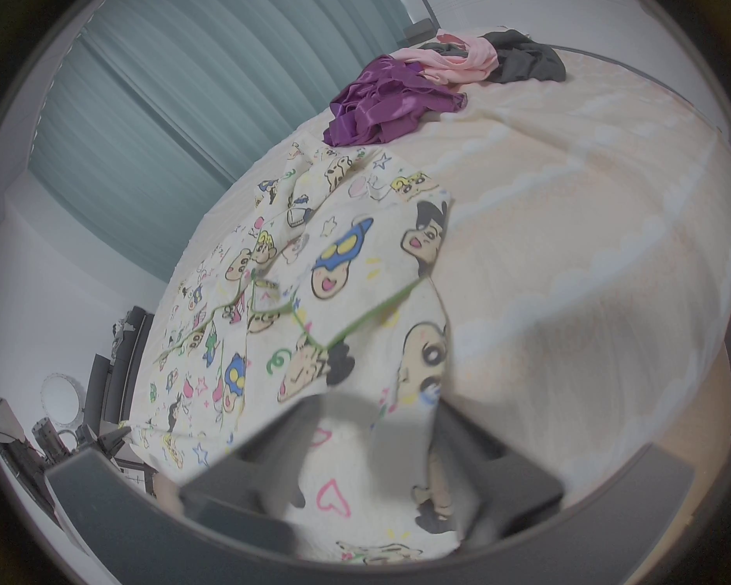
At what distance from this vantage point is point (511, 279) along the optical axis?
0.292 ft

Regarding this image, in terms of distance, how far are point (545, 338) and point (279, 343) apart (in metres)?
0.15

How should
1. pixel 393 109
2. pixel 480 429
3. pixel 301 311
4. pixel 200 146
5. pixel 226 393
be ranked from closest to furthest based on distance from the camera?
pixel 480 429 < pixel 301 311 < pixel 226 393 < pixel 393 109 < pixel 200 146

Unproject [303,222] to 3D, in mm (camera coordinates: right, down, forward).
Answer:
(-70, -78, 215)

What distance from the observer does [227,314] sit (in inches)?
7.93

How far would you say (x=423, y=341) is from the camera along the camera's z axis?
8.7cm

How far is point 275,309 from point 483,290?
0.470 ft

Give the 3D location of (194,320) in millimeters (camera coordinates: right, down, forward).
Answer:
(-273, 45, 261)

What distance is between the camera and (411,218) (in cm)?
11.8

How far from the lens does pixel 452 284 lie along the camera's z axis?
0.10 metres

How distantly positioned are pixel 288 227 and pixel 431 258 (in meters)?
0.17

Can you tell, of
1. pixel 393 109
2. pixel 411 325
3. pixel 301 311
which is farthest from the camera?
pixel 393 109

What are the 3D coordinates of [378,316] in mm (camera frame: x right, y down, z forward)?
(7, 13, 104)

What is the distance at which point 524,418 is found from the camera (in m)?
0.06

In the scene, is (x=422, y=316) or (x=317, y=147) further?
(x=317, y=147)

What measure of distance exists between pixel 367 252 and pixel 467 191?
94 millimetres

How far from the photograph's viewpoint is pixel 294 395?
0.10 m

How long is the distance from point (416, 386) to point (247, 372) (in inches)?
4.87

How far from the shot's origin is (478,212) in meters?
0.12

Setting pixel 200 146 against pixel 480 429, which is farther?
pixel 200 146

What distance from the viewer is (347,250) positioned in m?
0.12

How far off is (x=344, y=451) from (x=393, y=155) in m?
0.25

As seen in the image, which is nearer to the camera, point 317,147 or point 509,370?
point 509,370
